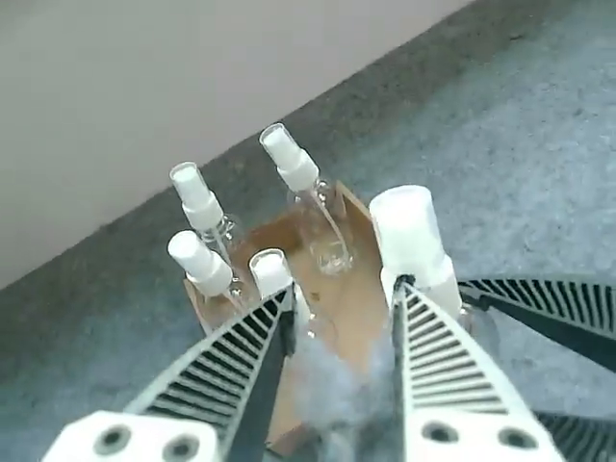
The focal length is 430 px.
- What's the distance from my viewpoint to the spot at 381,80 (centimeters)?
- 50 cm.
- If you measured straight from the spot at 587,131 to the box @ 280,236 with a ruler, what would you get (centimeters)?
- 29 cm.
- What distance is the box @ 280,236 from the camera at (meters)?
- 0.38 m.
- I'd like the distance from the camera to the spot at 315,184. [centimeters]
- 30 cm.
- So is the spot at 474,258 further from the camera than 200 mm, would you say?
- Yes.
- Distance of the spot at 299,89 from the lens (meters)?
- 0.50 m.
